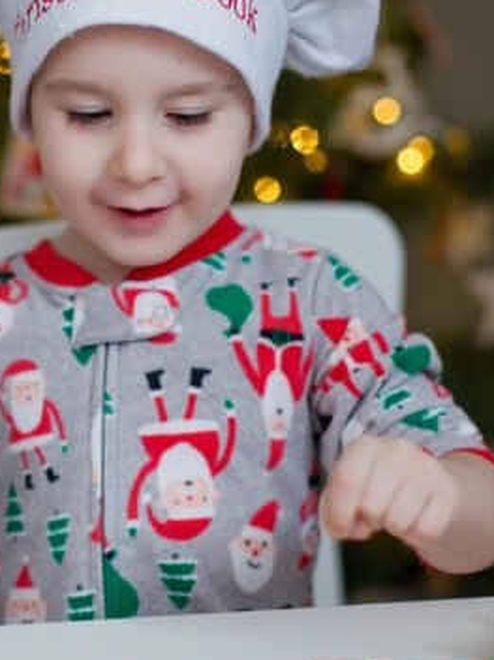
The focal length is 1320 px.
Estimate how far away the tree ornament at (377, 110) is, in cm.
232.8
